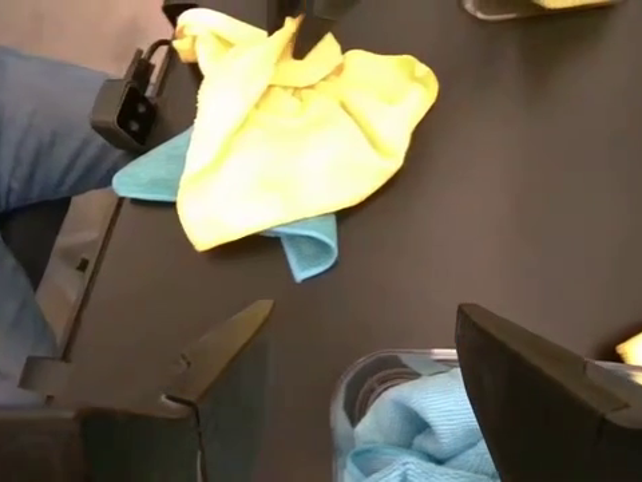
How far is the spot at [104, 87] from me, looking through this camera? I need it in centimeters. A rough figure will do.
Around 36 cm.
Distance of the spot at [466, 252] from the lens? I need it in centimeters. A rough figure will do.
Around 33 cm.
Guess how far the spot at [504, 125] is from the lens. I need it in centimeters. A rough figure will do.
Around 36 cm.
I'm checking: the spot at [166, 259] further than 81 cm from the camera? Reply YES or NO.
NO.
